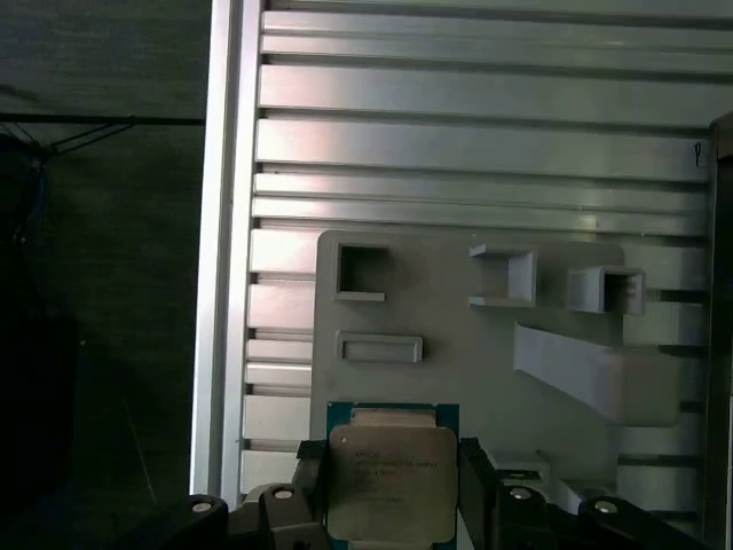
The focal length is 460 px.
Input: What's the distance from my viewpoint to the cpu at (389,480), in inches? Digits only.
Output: 5.9
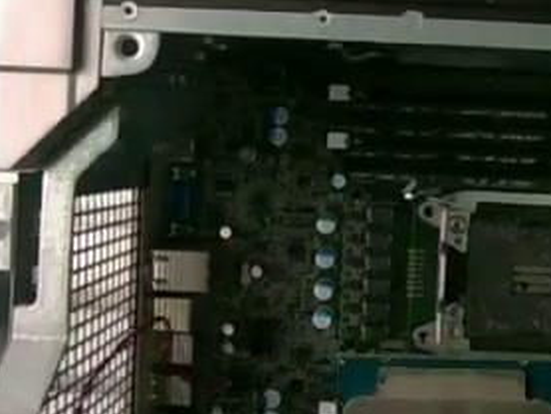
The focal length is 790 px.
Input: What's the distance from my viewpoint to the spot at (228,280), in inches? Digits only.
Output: 14.1
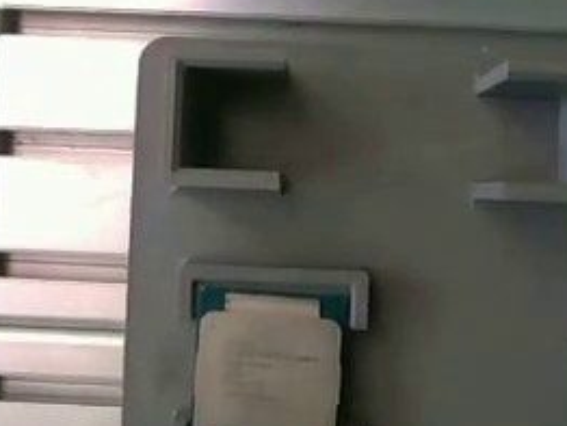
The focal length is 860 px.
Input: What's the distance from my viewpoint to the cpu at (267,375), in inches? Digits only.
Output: 10.2
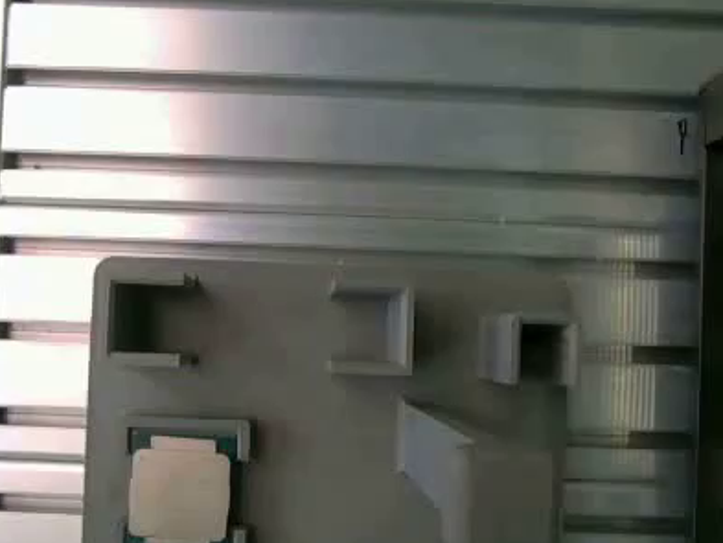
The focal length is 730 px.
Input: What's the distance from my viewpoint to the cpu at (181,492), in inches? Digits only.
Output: 12.0
